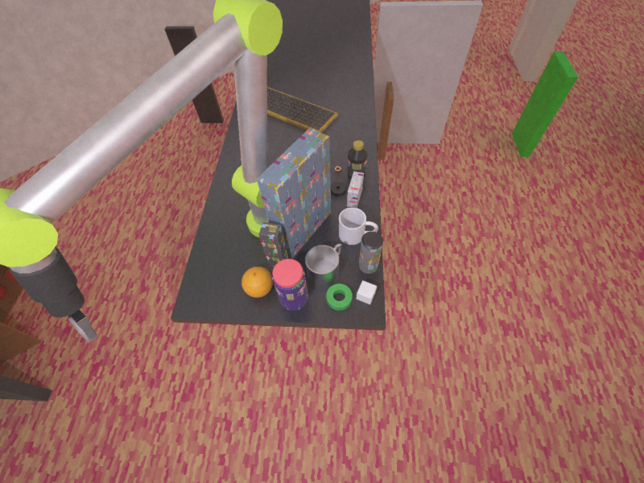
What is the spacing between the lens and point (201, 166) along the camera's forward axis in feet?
8.201

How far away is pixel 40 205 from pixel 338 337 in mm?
1465

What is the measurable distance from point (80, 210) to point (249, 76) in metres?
2.183

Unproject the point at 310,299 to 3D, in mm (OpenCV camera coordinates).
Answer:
(-31, 151, 922)

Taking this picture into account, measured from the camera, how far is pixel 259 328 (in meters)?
1.827

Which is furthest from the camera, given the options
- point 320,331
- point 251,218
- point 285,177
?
point 320,331

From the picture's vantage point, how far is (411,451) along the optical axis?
1505 millimetres

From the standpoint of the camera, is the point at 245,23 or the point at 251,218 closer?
the point at 245,23

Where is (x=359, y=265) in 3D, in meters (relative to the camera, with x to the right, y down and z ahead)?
(0.102, 0.065, 0.955)

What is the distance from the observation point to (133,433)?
62.18 inches

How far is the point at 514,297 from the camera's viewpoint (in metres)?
1.873

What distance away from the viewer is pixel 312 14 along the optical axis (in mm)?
1780

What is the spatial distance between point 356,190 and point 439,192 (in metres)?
1.432

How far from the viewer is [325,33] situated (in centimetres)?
167.0

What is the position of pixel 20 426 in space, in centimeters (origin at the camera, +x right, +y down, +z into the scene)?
(-138.7, 85.0, 161.2)

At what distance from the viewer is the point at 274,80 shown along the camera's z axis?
58.03 inches

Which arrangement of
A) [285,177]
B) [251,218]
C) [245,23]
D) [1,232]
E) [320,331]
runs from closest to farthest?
[1,232]
[245,23]
[285,177]
[251,218]
[320,331]

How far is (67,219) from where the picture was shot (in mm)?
2275

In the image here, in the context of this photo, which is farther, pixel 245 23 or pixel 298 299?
pixel 298 299

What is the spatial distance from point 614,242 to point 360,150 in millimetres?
1884

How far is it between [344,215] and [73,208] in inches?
85.31

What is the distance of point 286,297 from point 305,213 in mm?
229

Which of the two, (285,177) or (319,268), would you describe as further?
(319,268)
